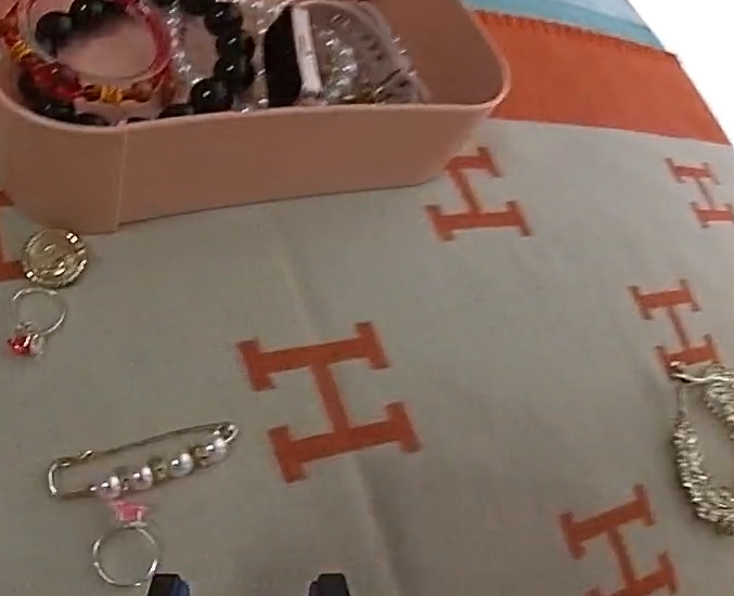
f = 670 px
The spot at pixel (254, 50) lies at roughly 0.233 m from the camera.
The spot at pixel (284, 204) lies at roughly 0.227 m from the camera.
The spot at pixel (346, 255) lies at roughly 0.227 m from the camera.
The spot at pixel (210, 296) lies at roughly 0.200 m from the camera.
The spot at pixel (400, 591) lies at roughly 0.180 m from the camera.
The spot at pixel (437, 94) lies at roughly 0.271 m from the camera.
